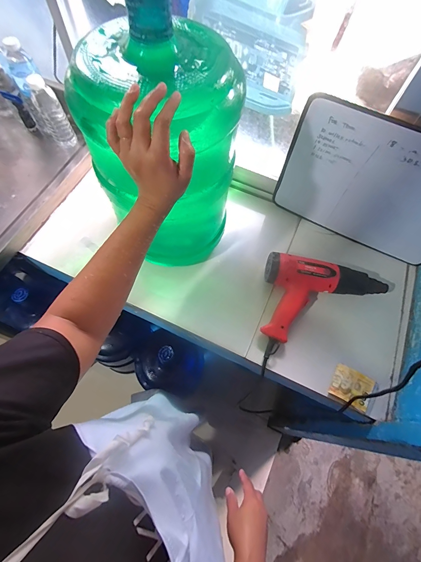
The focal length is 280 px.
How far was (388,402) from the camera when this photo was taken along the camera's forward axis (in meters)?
0.563

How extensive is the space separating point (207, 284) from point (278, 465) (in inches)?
40.00

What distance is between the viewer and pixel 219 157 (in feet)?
1.420

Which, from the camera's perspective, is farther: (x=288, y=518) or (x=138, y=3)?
(x=288, y=518)

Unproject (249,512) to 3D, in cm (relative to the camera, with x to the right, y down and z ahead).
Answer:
(6.4, 38.4, 47.3)

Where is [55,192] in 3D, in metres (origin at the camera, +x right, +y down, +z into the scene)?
(-0.374, -0.213, 0.686)

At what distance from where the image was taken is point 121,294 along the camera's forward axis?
0.399 m

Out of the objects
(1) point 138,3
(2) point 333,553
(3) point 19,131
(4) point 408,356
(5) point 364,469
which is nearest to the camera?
(1) point 138,3

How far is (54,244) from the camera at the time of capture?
0.729m

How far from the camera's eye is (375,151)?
526 millimetres

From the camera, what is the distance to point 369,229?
67.1 cm

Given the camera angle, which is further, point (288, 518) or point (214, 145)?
point (288, 518)

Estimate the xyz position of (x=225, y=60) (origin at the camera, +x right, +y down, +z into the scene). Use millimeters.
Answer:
(20, -298, 385)

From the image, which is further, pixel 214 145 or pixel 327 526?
pixel 327 526

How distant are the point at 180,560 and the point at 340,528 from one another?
1.351 meters

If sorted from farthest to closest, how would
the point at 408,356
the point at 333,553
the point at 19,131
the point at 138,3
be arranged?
the point at 333,553 > the point at 19,131 > the point at 408,356 > the point at 138,3

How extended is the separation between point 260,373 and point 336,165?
0.455 metres

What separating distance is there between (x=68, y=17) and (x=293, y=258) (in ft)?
2.233

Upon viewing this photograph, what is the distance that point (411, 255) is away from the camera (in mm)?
668

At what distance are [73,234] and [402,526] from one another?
168.5 cm

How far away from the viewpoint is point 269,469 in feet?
3.983

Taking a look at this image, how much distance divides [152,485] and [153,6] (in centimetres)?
49.7

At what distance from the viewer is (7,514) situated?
17.2cm
